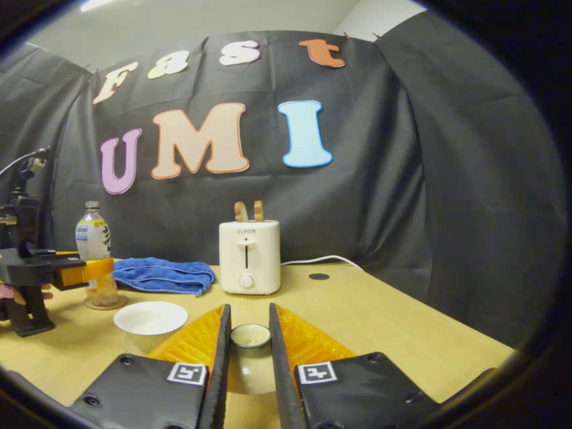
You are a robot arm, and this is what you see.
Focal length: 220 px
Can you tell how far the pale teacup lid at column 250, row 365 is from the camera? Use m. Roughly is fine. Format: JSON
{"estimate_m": 0.09}
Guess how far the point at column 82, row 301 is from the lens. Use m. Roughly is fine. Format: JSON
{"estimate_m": 0.26}
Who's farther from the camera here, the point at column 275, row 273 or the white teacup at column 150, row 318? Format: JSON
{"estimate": "point at column 275, row 273"}
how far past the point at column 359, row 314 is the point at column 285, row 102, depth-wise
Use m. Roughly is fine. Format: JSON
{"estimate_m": 0.44}
